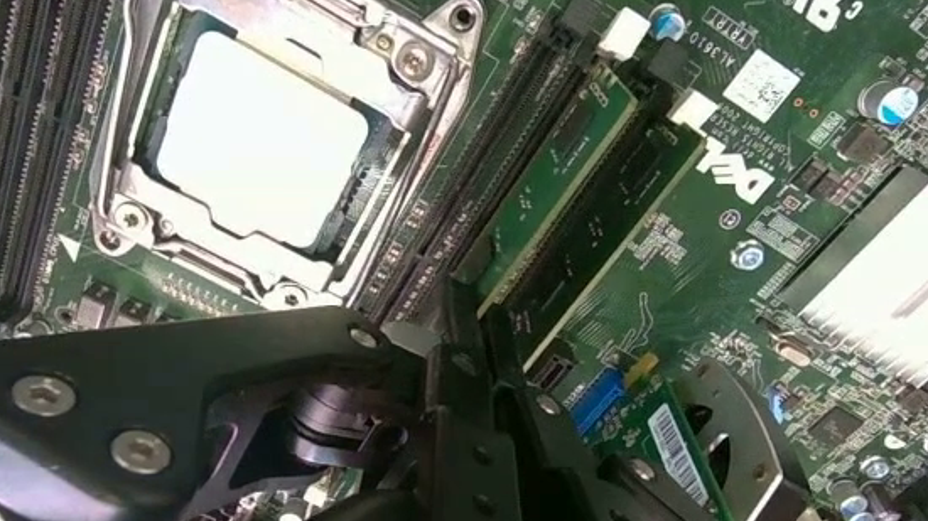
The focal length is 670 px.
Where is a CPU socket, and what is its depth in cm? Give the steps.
Position in the image: (274, 134)
Endpoints: (115, 92), (432, 166)
Apparent size = √((432 − 115)² + (166 − 92)²) = 326 px
Physical size ≈ 7.8 cm
Depth = focal length × physical size ÷ apparent size = 670 × 7.8 ÷ 326 = 16.0 cm
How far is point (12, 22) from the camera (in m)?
0.153
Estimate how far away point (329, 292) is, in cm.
18.4
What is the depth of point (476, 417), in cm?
11.7
